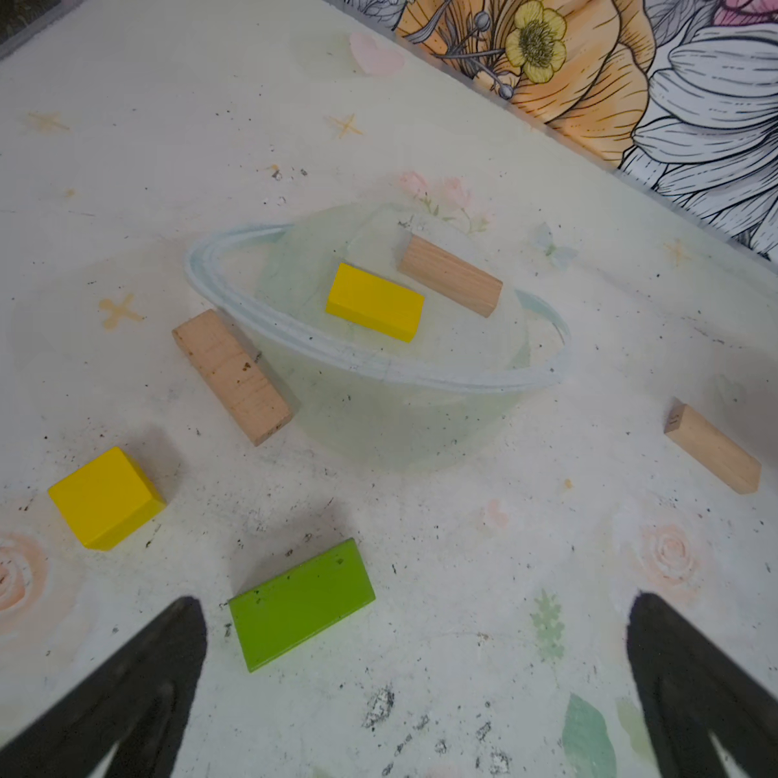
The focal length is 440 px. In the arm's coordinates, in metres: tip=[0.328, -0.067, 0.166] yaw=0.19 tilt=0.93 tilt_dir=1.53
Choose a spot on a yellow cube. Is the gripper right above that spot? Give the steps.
Yellow cube: at (106, 496)
Going straight down, the gripper lands at: (335, 608)
Gap right in the picture ≈ -0.104 m
Gap up in the picture ≈ 0.043 m
Picture right, in the arm's axes = (cos(yaw), sin(yaw)) = (cos(0.19), sin(0.19)) = (0.982, 0.189)
Picture up, in the arm's axes = (-sin(yaw), cos(yaw)) = (-0.189, 0.982)
Move = gap right × picture right + gap up × picture up = -0.104 × (0.982, 0.189) + 0.043 × (-0.189, 0.982) = (-0.110, 0.023) m
Goal = tip + move = (0.328, -0.067) + (-0.110, 0.023) = (0.218, -0.044) m
Distance to move = √((-0.110)² + 0.023²) = 0.112 m
Lined up (within 0.02 m)? 0.112 ≥ 0.02, so no
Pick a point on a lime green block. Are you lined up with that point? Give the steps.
Lime green block: at (301, 603)
Going straight down, the gripper lands at: (335, 608)
Gap right in the picture ≈ -0.016 m
Gap up in the picture ≈ 0.002 m
Picture right, in the arm's axes = (cos(yaw), sin(yaw)) = (cos(0.19), sin(0.19)) = (0.982, 0.189)
Picture up, in the arm's axes = (-sin(yaw), cos(yaw)) = (-0.189, 0.982)
Move = gap right × picture right + gap up × picture up = -0.016 × (0.982, 0.189) + 0.002 × (-0.189, 0.982) = (-0.016, -0.001) m
Goal = tip + move = (0.328, -0.067) + (-0.016, -0.001) = (0.312, -0.068) m
Distance to move = √((-0.016)² + (-0.001)²) = 0.016 m
Lined up (within 0.02 m)? 0.016 < 0.02, so yes
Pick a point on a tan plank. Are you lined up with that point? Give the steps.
Tan plank: at (712, 448)
Going straight down, the gripper lands at: (335, 608)
Gap right in the picture ≈ 0.280 m
Gap up in the picture ≈ 0.097 m
Picture right, in the arm's axes = (cos(yaw), sin(yaw)) = (cos(0.19), sin(0.19)) = (0.982, 0.189)
Picture up, in the arm's axes = (-sin(yaw), cos(yaw)) = (-0.189, 0.982)
Move = gap right × picture right + gap up × picture up = 0.280 × (0.982, 0.189) + 0.097 × (-0.189, 0.982) = (0.257, 0.148) m
Goal = tip + move = (0.328, -0.067) + (0.257, 0.148) = (0.585, 0.081) m
Distance to move = √(0.257² + 0.148²) = 0.297 m
Lined up (within 0.02 m)? 0.297 ≥ 0.02, so no
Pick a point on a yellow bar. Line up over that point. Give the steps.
Yellow bar: at (375, 302)
Going straight down, the gripper lands at: (335, 608)
Gap right in the picture ≈ 0.015 m
Gap up in the picture ≈ 0.168 m
Picture right, in the arm's axes = (cos(yaw), sin(yaw)) = (cos(0.19), sin(0.19)) = (0.982, 0.189)
Picture up, in the arm's axes = (-sin(yaw), cos(yaw)) = (-0.189, 0.982)
Move = gap right × picture right + gap up × picture up = 0.015 × (0.982, 0.189) + 0.168 × (-0.189, 0.982) = (-0.017, 0.168) m
Goal = tip + move = (0.328, -0.067) + (-0.017, 0.168) = (0.311, 0.101) m
Distance to move = √((-0.017)² + 0.168²) = 0.169 m
Lined up to begin with (within 0.02 m)? 0.169 ≥ 0.02, so no
